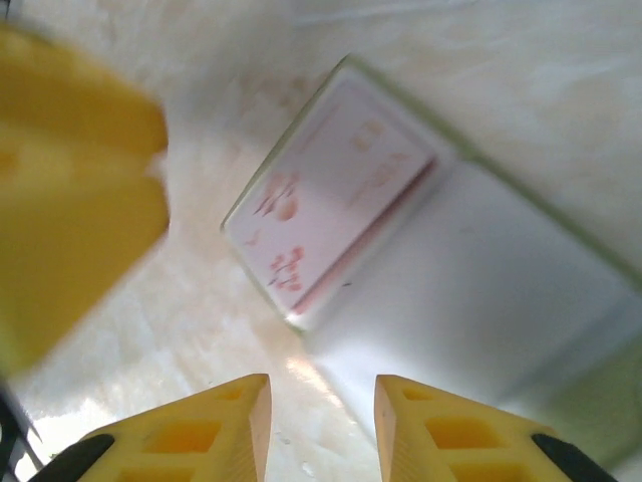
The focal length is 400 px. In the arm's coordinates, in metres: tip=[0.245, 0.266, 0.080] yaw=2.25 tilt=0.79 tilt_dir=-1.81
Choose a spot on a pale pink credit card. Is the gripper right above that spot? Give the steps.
Pale pink credit card: pixel (353, 160)
Spot straight below the gripper: (406, 363)
Error right in the image ≈ -0.025 m
Error up in the image ≈ 0.084 m
Image right, in the arm's axes = (cos(yaw), sin(yaw)) = (cos(2.25), sin(2.25)) = (-0.628, 0.778)
Image up, in the arm's axes = (-sin(yaw), cos(yaw)) = (-0.778, -0.628)
Move = error right × image right + error up × image up = -0.025 × (-0.628, 0.778) + 0.084 × (-0.778, -0.628) = (-0.050, -0.072) m
New position = tip + move = (0.245, 0.266) + (-0.050, -0.072) = (0.195, 0.194) m
Distance to move = √((-0.050)² + (-0.072)²) = 0.088 m
Lined up (within 0.02 m)? 0.088 ≥ 0.02, so no
